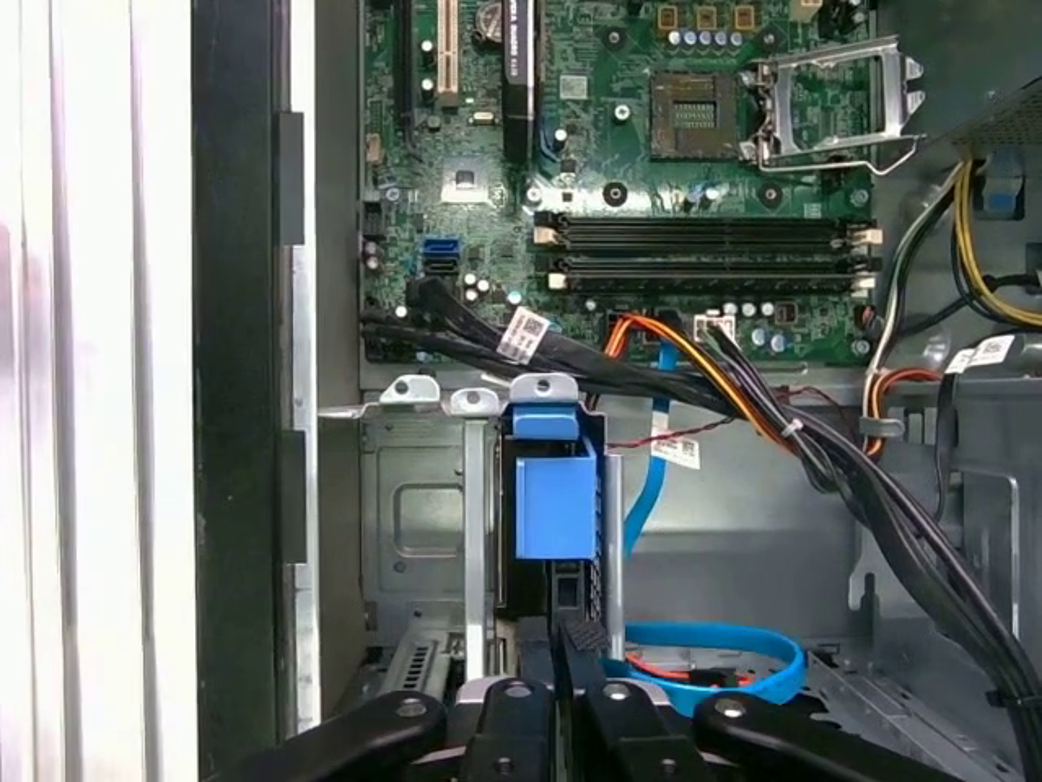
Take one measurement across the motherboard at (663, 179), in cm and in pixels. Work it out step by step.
Physical size ≈ 24.1 cm
Endpoints: (365, 174), (872, 183)
Size in pixels = √((872 - 365)² + (183 - 174)²) = 507 px
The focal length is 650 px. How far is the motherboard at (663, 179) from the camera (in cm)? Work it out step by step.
Depth = focal length · physical size / size in pixels = 650 · 24.1 / 507 = 30.9 cm
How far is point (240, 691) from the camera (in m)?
0.15
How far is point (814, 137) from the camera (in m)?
0.31
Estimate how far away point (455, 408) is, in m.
0.16
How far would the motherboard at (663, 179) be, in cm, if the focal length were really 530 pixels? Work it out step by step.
Depth = focal length · physical size / size in pixels = 530 · 24.1 / 507 = 25.2 cm
